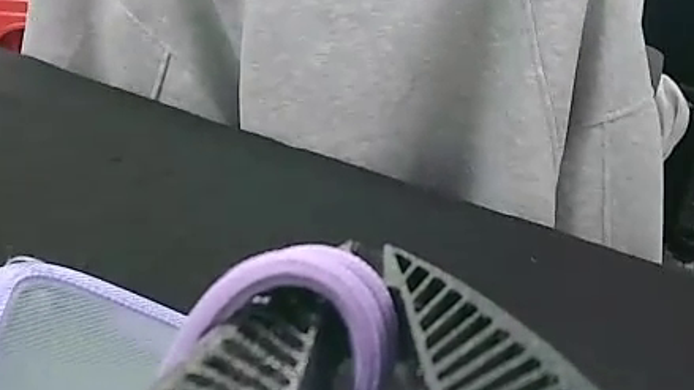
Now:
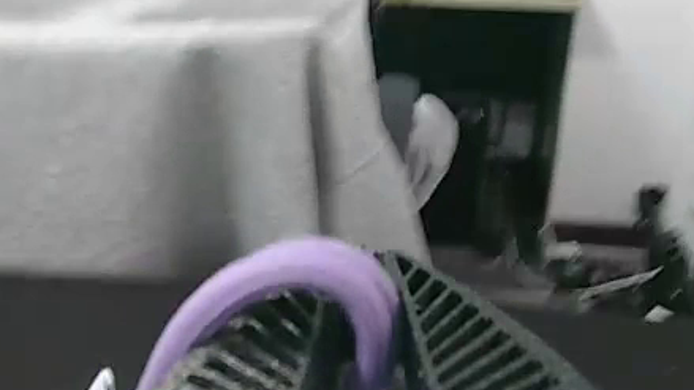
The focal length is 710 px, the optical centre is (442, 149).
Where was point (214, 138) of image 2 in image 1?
[477, 51]
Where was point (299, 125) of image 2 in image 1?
[566, 55]
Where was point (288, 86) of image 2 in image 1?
[566, 10]
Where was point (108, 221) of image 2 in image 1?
[359, 115]
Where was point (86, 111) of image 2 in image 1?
[364, 0]
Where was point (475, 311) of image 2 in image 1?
on the gripper
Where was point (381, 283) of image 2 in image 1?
on the gripper
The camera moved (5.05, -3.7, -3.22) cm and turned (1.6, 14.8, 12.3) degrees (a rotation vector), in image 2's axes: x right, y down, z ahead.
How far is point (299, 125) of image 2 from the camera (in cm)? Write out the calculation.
Match in image 1: (566, 55)
Lens distortion: small
Without the rotation = (566, 55) rotated by (-1.6, -14.8, -12.3) degrees = (362, 71)
Disparity in x = 362 − 299 = 63 px
Pixels from centre = 362 − 442 = -80 px
Depth = (focal length × move right − pixels from centre × move ahead) ÷ disparity = (710 × 5.05 − (-80) × (-3.22)) ÷ 63 = (3585.5 − 257.6) ÷ 63 = 3327.9 ÷ 63 = 52.8 cm
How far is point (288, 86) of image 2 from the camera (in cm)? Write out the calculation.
Match in image 1: (566, 10)
Lens distortion: small
Without the rotation = (566, 10) rotated by (-1.6, -14.8, -12.3) degrees = (352, 28)
Disparity in x = 352 − 288 = 64 px
Pixels from centre = 352 − 442 = -90 px
Depth = (focal length × move right − pixels from centre × move ahead) ÷ disparity = (710 × 5.05 − (-90) × (-3.22)) ÷ 64 = (3585.5 − 289.8) ÷ 64 = 3295.7 ÷ 64 = 51.5 cm
